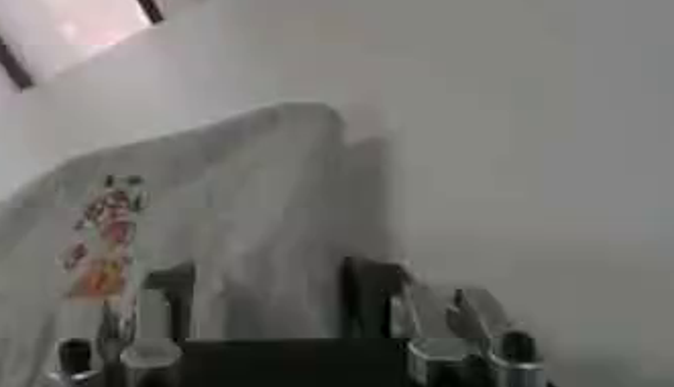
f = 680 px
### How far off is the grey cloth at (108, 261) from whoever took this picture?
271 mm

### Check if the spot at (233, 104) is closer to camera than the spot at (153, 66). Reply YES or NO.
YES

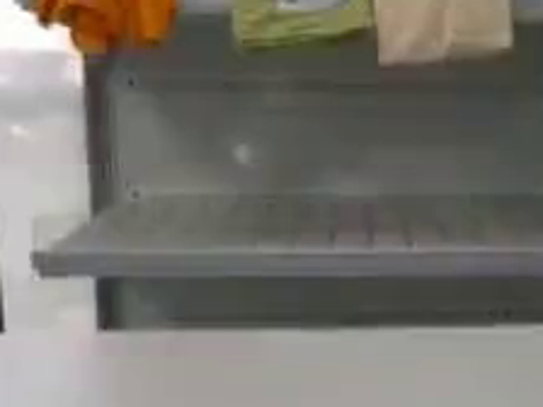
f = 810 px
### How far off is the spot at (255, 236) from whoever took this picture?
1271 mm

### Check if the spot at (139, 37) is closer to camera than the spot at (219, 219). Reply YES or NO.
YES

